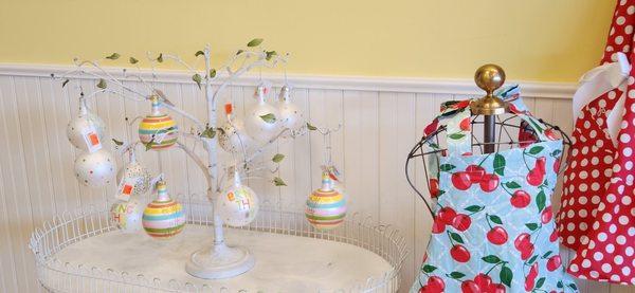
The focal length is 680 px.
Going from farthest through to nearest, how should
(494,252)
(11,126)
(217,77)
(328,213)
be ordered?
(11,126), (217,77), (328,213), (494,252)

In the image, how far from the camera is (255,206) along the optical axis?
1.35 meters

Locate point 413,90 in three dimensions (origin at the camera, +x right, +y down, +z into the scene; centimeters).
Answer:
(21, -12, 151)

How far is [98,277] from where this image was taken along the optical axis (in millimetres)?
1416

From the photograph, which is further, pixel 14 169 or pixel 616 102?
pixel 14 169

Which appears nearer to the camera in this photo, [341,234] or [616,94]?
[616,94]

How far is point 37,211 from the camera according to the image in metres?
2.07

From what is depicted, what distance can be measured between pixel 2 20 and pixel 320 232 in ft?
3.57

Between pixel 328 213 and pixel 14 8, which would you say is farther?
pixel 14 8

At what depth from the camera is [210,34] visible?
5.52 feet

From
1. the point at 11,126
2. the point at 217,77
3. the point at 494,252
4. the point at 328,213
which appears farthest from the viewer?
the point at 11,126

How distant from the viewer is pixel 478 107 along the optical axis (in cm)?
115

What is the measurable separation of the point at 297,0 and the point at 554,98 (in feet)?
1.99

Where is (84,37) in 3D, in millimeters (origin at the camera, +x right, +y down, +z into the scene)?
(-625, -292, 1831)

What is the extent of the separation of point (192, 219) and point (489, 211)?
3.02 ft

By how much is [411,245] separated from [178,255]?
544 millimetres

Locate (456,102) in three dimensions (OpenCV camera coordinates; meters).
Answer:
(0.26, -0.08, 1.26)

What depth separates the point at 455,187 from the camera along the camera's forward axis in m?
1.17

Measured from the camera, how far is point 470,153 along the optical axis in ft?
3.79

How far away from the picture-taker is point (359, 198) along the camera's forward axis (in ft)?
5.41

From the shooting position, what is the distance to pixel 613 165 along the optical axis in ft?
4.02

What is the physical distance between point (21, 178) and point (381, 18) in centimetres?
123

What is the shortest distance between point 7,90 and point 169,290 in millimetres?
970
